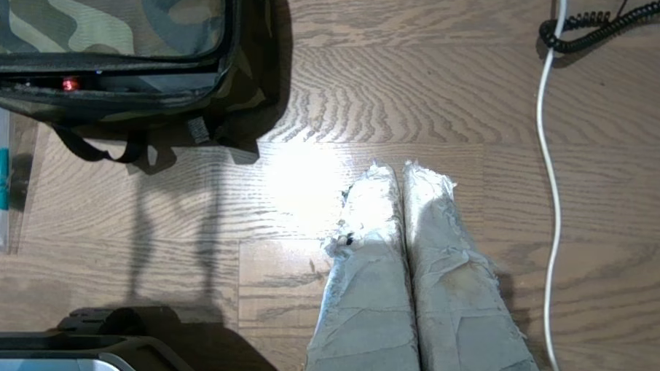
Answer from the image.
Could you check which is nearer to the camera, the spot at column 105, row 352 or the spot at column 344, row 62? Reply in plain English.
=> That would be the spot at column 105, row 352.
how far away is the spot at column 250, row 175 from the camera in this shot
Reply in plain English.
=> It's 26.2 in away.
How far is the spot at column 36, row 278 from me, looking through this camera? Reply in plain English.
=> It's 26.7 in away.
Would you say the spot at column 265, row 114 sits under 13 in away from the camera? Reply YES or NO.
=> NO
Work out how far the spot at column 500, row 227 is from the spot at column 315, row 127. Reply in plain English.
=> Looks like 11.5 in.
